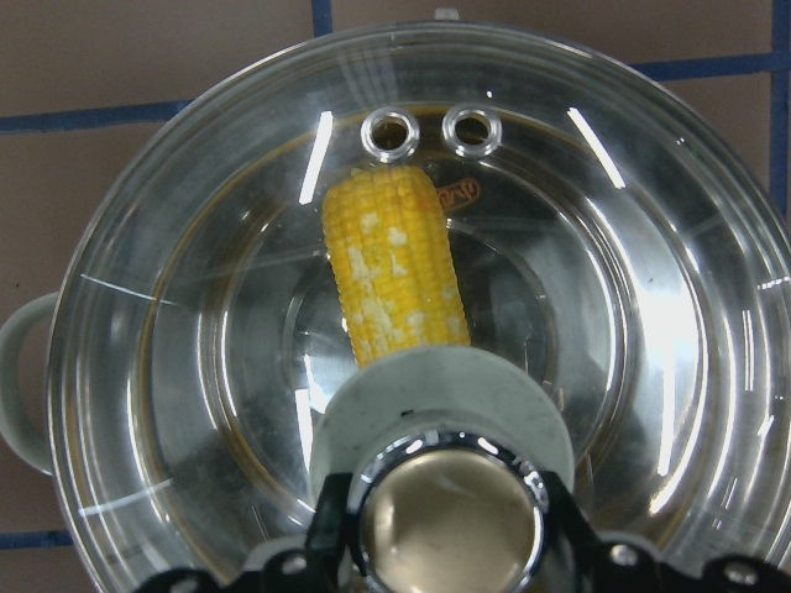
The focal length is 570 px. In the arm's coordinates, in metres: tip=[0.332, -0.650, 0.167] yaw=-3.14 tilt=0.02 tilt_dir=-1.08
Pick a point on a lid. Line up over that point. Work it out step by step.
Lid: pixel (619, 252)
Going straight down, the gripper lands at: (441, 507)
Offset right in the picture ≈ 0.077 m
Offset up in the picture ≈ 0.070 m
Picture right, in the arm's axes = (cos(yaw), sin(yaw)) = (cos(-3.14), sin(-3.14)) = (-1.000, -0.002)
Picture up, in the arm's axes = (-sin(yaw), cos(yaw)) = (0.002, -1.000)
Move = offset right × picture right + offset up × picture up = 0.077 × (-1.000, -0.002) + 0.070 × (0.002, -1.000) = (-0.077, -0.070) m
Goal = tip + move = (0.332, -0.650) + (-0.077, -0.070) = (0.255, -0.720) m
Distance to move = √((-0.077)² + (-0.070)²) = 0.104 m
Lined up before the move (within 0.02 m)? 0.104 ≥ 0.02, so no
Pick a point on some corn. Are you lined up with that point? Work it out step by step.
Corn: pixel (383, 219)
Going straight down, the gripper lands at: (441, 507)
Offset right in the picture ≈ -0.017 m
Offset up in the picture ≈ 0.084 m
Picture right, in the arm's axes = (cos(yaw), sin(yaw)) = (cos(-3.14), sin(-3.14)) = (-1.000, -0.002)
Picture up, in the arm's axes = (-sin(yaw), cos(yaw)) = (0.002, -1.000)
Move = offset right × picture right + offset up × picture up = -0.017 × (-1.000, -0.002) + 0.084 × (0.002, -1.000) = (0.017, -0.084) m
Goal = tip + move = (0.332, -0.650) + (0.017, -0.084) = (0.349, -0.734) m
Distance to move = √(0.017² + (-0.084)²) = 0.086 m
Lined up (within 0.02 m)? 0.086 ≥ 0.02, so no
